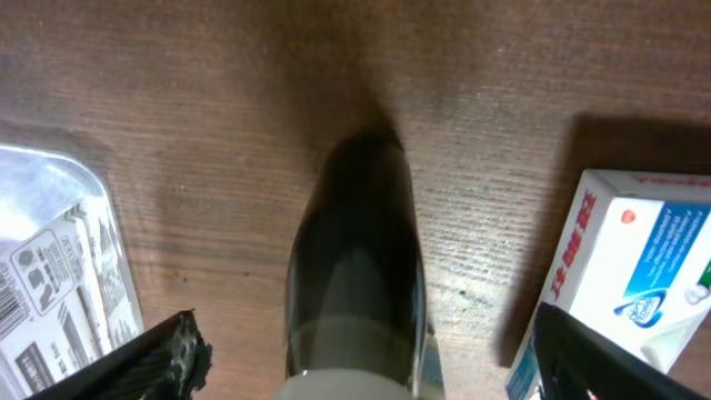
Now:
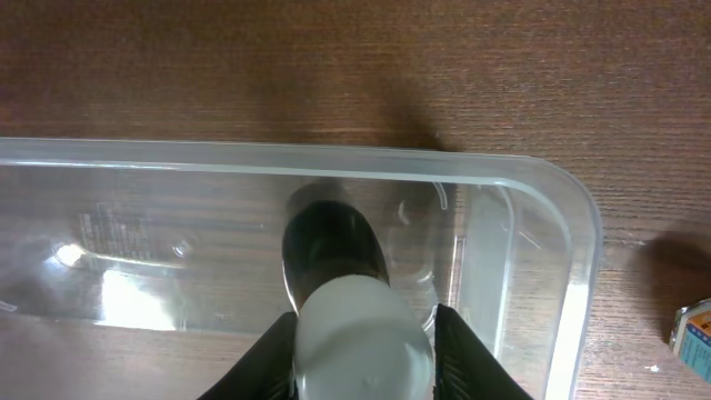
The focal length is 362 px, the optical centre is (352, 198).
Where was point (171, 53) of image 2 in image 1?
out of view
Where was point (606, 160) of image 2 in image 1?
[270, 181]
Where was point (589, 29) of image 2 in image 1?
[222, 21]
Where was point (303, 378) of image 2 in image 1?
moved
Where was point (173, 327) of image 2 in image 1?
out of view
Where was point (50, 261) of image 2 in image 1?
out of view
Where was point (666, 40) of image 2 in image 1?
[316, 48]
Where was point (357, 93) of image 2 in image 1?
out of view
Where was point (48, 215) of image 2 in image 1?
out of view
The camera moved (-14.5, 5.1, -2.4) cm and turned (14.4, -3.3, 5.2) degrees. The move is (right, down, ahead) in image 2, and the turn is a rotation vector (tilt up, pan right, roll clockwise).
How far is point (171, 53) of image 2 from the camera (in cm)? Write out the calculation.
Match in image 1: out of view, so can't triangulate
Estimated depth ≈ 17.8 cm
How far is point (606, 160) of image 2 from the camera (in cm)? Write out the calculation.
Match in image 1: (270, 181)
Lens distortion: small
With the camera's turn undone = (270, 181) rotated by (-14.4, 3.3, -5.2) degrees = (293, 279)
Disparity in x = 293 - 606 = -313 px
Pixels from centre = 293 - 352 = -59 px
Depth = (focal length × move right - pixels from centre × move ahead) / disparity = (362 × (-14.5) - (-59) × (-2.4)) / (-313) = (-5249 - 141.6) / (-313) = -5390.6 / (-313) = 17.2 cm
